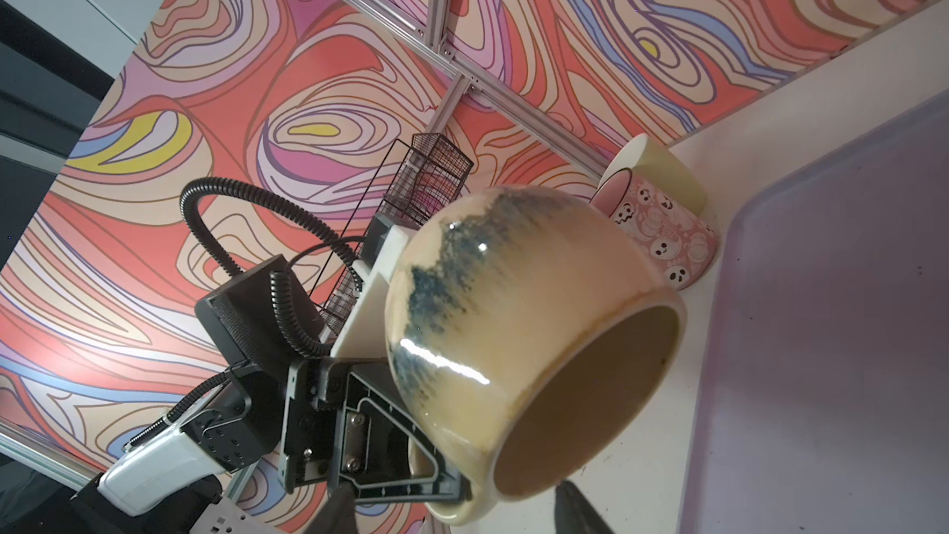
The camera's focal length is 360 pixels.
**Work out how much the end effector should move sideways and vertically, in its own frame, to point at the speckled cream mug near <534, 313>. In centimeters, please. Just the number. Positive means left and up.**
[-2.3, 4.2]

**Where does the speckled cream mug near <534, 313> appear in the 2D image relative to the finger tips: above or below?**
above

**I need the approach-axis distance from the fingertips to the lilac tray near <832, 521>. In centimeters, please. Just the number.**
5.9

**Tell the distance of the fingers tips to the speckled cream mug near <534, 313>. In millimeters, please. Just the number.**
52

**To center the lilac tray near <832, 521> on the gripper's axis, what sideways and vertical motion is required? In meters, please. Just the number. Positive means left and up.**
[-0.209, -0.102]

